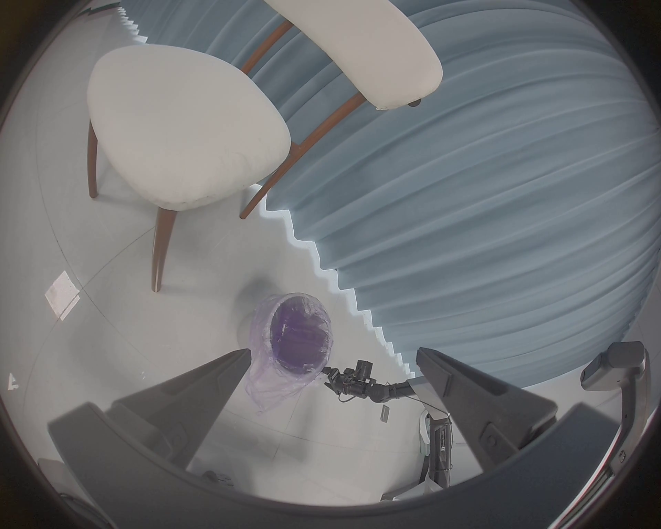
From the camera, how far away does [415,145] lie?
485mm

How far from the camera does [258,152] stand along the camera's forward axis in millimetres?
229

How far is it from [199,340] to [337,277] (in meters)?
0.720

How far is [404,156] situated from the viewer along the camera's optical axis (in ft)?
1.672

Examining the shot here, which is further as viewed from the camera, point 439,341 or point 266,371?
point 439,341

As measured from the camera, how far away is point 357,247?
2.439ft

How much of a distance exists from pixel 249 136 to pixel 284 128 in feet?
0.448

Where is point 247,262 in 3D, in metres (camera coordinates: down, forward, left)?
(-0.008, 0.637, 0.313)

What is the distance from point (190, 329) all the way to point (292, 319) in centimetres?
30.6

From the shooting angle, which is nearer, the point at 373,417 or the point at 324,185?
the point at 324,185

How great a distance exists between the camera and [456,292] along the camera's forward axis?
0.761 meters

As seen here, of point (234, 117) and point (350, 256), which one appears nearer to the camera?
point (234, 117)

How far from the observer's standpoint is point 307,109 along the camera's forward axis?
0.453m

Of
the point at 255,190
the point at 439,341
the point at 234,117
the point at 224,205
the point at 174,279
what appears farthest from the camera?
the point at 439,341

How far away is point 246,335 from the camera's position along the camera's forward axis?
1.799ft

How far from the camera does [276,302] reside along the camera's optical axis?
413 mm

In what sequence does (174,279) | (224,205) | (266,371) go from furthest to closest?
(224,205) > (174,279) > (266,371)

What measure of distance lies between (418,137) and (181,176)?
64.6 cm

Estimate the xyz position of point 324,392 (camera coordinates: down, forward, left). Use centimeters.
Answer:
(57.3, 69.4, 2.6)

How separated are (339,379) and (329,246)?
21.67 inches

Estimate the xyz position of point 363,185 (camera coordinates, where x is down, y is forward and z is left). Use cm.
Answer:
(-28.0, 59.8, -11.5)

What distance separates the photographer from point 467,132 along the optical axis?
383 millimetres

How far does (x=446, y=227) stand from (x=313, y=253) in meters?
0.628
